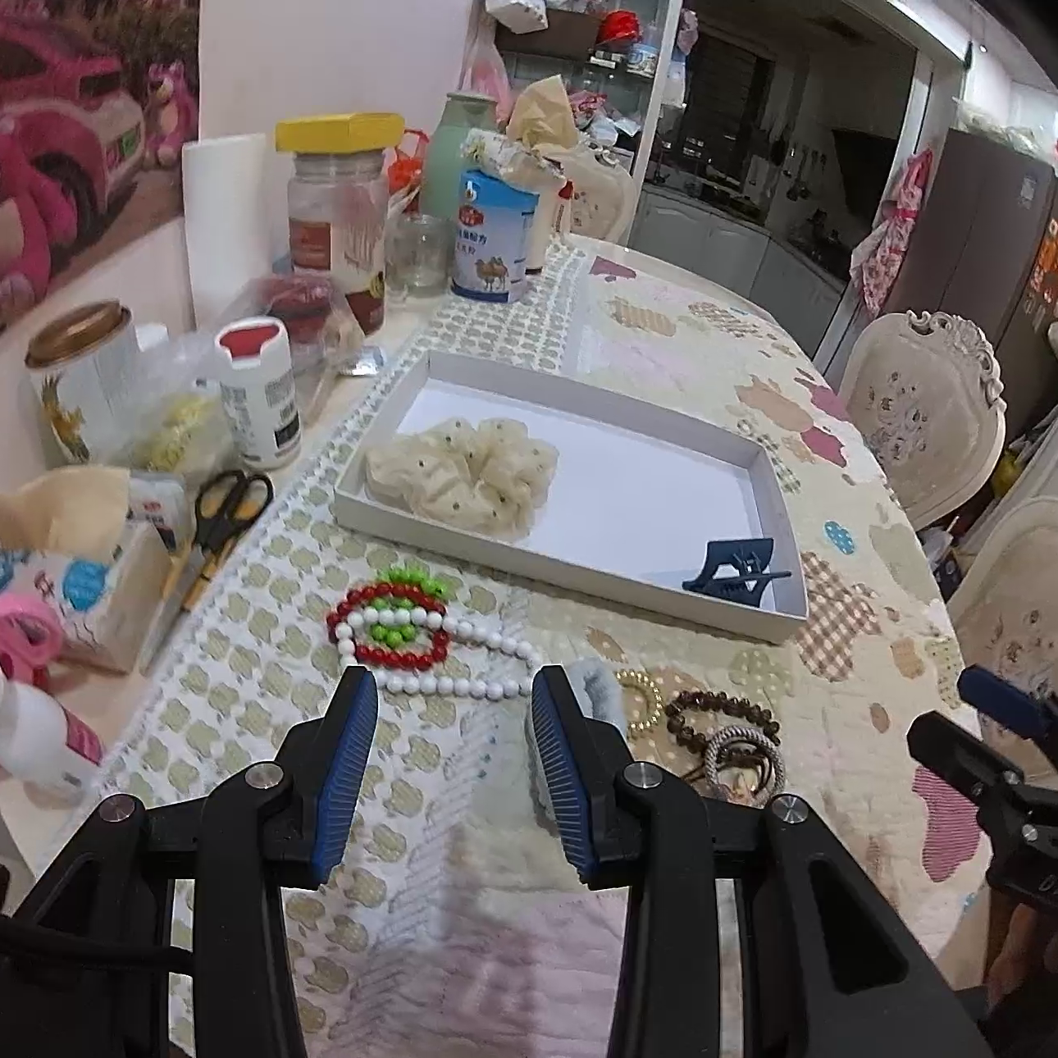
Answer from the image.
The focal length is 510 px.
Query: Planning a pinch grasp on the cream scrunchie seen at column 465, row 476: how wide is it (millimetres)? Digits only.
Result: 122
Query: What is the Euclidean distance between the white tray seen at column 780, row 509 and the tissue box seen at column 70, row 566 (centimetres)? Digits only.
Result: 52.2
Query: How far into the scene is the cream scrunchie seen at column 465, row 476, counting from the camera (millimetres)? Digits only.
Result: 340
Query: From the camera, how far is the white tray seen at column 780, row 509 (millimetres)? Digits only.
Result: 364
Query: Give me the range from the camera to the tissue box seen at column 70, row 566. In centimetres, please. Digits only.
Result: 23.6
